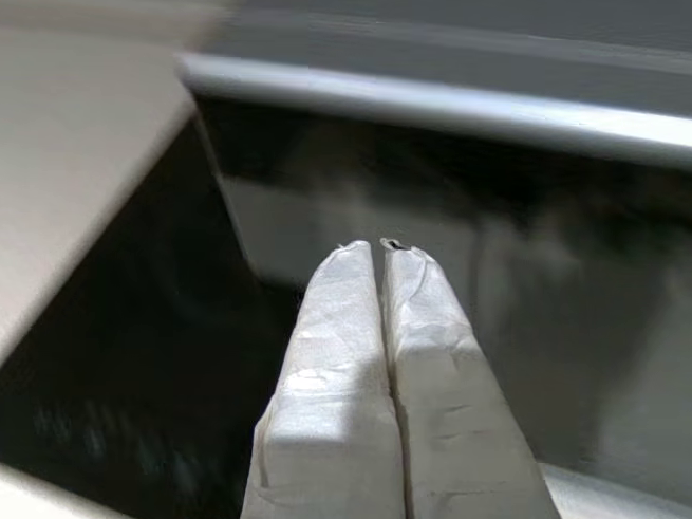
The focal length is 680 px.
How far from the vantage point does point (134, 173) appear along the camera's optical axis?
63.7 cm

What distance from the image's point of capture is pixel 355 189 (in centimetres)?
26.2

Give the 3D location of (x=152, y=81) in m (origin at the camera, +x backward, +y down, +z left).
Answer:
(-0.723, -0.187, 0.206)

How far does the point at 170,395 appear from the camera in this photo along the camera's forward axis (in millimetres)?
475

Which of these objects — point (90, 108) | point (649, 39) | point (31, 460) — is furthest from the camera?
point (90, 108)

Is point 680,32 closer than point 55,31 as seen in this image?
Yes

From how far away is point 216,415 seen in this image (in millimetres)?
460

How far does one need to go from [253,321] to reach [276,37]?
29.3 cm

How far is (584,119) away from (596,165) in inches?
0.62

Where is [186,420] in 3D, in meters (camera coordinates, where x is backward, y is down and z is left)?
(-0.461, 0.112, 0.111)

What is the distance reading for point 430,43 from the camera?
0.228 metres

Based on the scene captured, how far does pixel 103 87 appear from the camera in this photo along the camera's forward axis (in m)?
0.730

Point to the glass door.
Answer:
(636, 282)

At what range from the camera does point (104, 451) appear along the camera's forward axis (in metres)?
0.456

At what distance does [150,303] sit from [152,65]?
0.330m

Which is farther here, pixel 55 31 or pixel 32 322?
pixel 55 31

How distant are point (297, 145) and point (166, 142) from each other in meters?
0.422

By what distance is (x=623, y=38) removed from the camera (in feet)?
0.711
